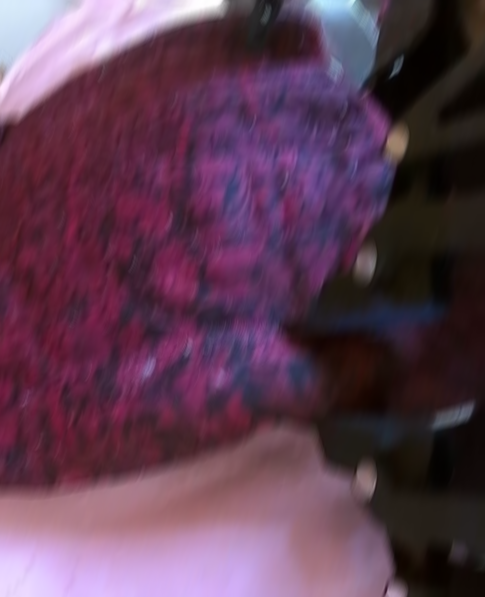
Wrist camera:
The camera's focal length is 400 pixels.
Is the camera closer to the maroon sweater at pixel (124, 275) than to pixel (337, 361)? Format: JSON {"answer": false}
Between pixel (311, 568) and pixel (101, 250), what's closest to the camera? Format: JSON {"answer": "pixel (311, 568)"}
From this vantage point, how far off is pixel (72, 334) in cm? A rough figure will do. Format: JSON {"answer_cm": 16}
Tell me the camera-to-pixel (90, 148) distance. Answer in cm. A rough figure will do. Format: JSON {"answer_cm": 24}
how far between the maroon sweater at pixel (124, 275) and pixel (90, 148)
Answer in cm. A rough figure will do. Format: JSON {"answer_cm": 13}
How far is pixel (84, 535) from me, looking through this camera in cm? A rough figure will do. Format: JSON {"answer_cm": 13}
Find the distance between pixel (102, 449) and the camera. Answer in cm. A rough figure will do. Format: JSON {"answer_cm": 12}
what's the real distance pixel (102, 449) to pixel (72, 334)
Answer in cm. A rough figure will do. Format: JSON {"answer_cm": 6}
